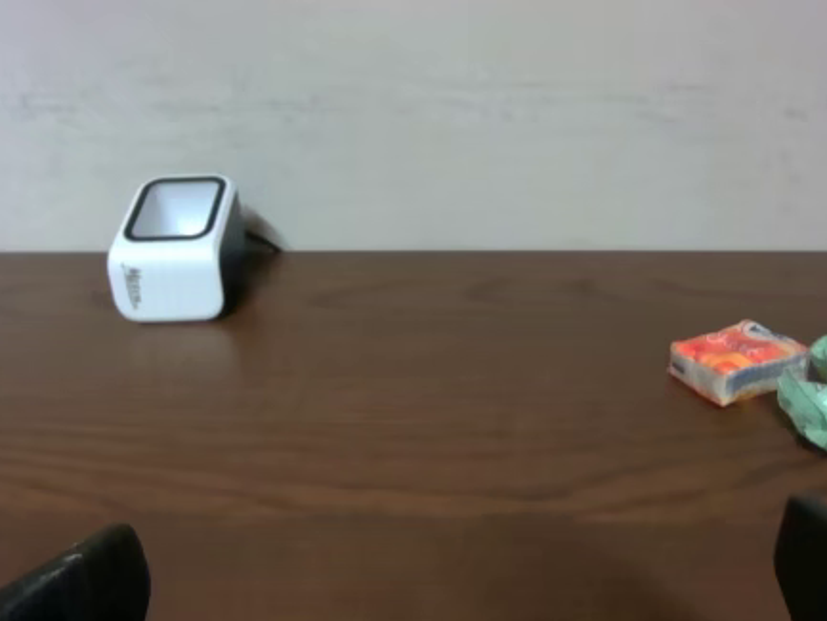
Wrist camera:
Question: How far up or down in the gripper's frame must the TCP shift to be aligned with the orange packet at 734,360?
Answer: Shift 4.0in down.

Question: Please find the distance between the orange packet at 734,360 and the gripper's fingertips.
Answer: 13.7in in a straight line.

